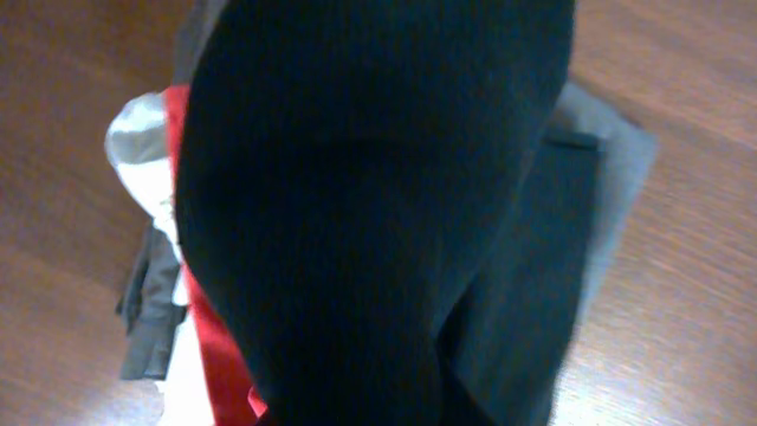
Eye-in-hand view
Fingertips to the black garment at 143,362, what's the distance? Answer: around 8.1 in
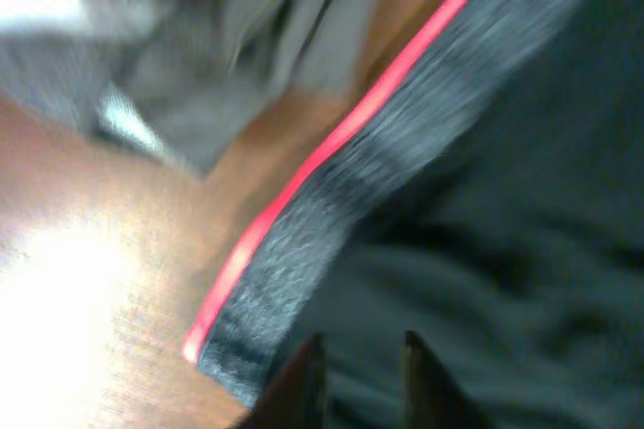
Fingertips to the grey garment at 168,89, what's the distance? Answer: around 5.1 in
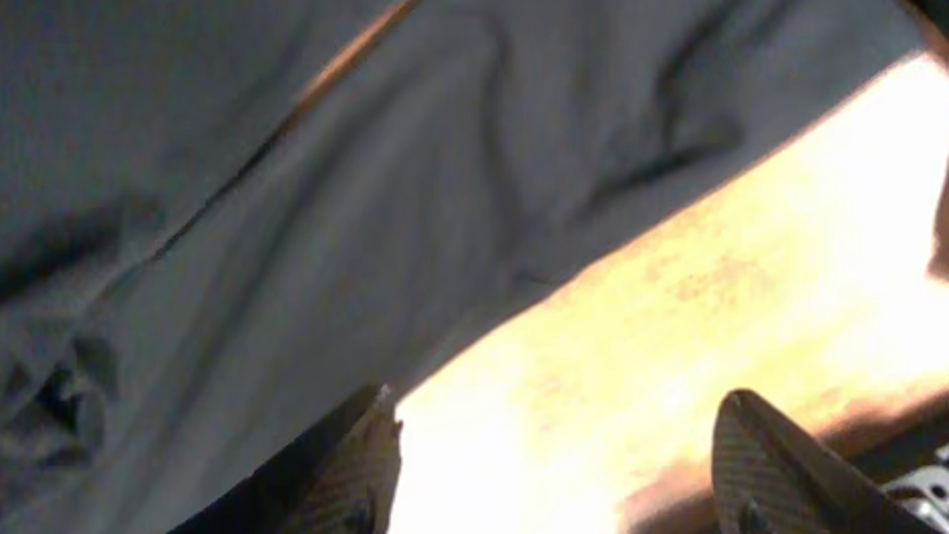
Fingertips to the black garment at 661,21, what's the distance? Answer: around 7.9 in
